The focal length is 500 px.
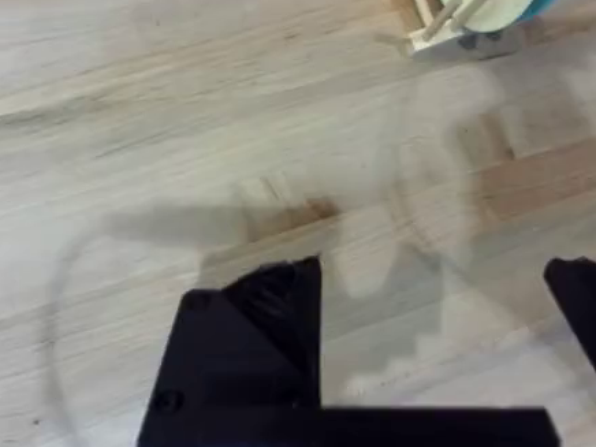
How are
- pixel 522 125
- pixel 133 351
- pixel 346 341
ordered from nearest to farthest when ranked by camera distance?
pixel 133 351 → pixel 346 341 → pixel 522 125

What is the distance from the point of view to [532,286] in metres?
0.414

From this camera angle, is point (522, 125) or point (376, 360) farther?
point (522, 125)

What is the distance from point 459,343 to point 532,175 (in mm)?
158

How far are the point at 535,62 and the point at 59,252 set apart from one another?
1.363ft

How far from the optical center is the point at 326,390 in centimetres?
38.2

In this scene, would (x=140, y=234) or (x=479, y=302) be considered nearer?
(x=140, y=234)

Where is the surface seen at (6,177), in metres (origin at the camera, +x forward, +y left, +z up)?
(0.361, 0.205, 0.033)

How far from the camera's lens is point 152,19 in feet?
1.260

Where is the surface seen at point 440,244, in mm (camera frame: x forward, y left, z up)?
(404, -118, -17)

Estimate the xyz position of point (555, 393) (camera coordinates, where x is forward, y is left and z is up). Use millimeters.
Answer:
(410, -219, -144)

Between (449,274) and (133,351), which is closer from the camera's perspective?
(133,351)

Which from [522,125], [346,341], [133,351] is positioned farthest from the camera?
[522,125]

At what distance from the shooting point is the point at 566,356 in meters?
0.414

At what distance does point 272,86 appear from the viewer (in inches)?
15.51

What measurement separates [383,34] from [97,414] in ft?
1.195

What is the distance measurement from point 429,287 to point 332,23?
22.8cm

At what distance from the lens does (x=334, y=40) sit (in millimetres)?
404

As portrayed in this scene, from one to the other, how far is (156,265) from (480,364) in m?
0.270

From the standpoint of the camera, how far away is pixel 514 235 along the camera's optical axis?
1.361 feet

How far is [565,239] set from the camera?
421 millimetres

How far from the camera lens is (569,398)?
411 mm

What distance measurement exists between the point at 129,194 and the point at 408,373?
0.256 m
